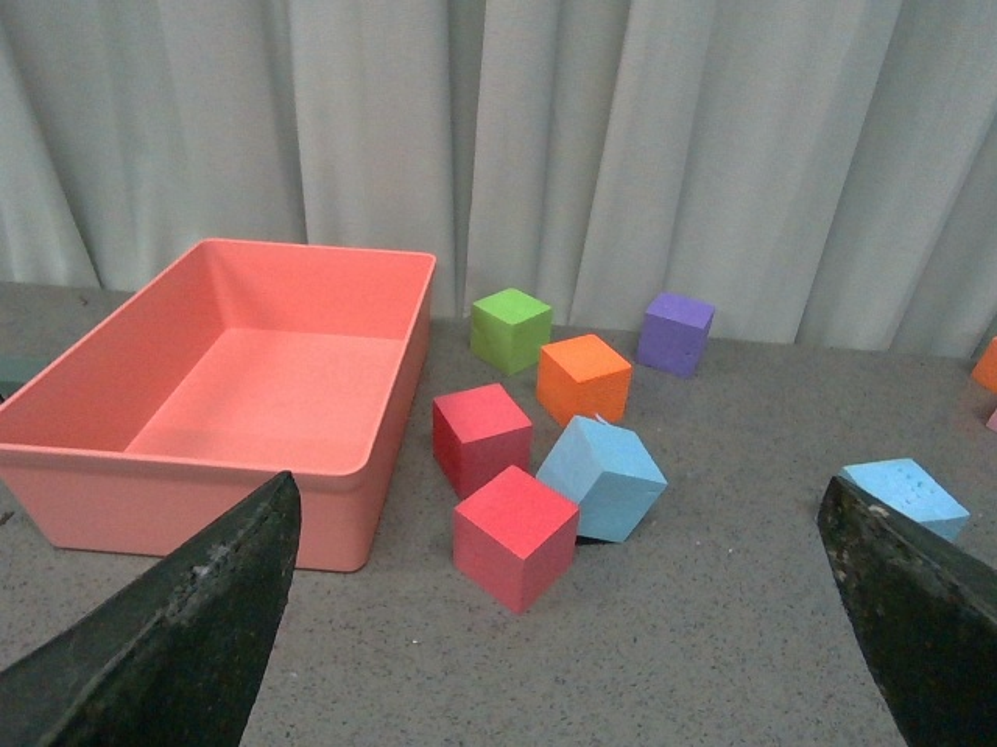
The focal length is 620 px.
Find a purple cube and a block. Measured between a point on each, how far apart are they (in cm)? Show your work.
Purple cube: pixel (676, 319), depth ≈ 62.7 cm
Block: pixel (514, 528), depth ≈ 39.0 cm
Gap in the image plane ≈ 23.0 cm
Depth gap = 62.7 - 39.0 = 23.7 cm
Straight-line distance = √(gap in the image plane² + depth gap²) = √(23.0² + 23.7²) = 33.0 cm
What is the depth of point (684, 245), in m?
0.686
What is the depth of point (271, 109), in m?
0.639
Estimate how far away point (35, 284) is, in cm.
75.4
